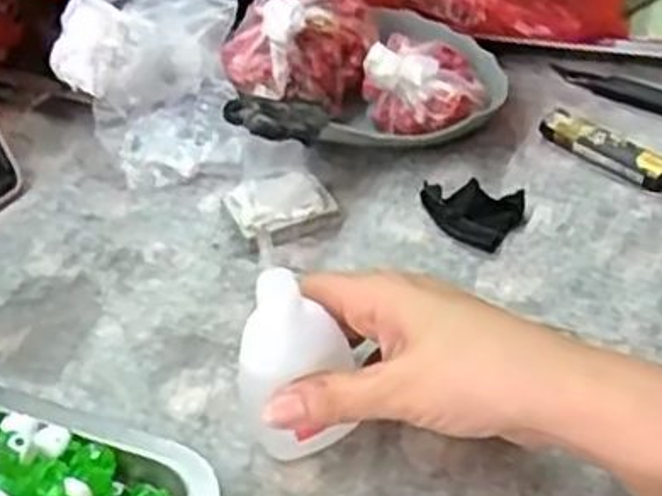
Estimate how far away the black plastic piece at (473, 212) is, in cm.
51.4
